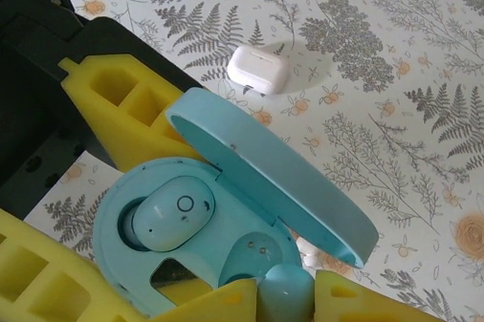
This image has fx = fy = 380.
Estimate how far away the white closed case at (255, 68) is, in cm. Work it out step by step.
Actual size ≈ 6.0 cm
Edges: (231, 58), (285, 82)
Apparent size = sqrt((285 - 231)^2 + (82 - 58)^2) = 59 px
Depth = focal length * actual size / apparent size = 380 * 6.0 / 59 = 38.6 cm
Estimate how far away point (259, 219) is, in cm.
10.3
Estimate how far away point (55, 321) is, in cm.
8.5
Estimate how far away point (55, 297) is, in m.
0.09
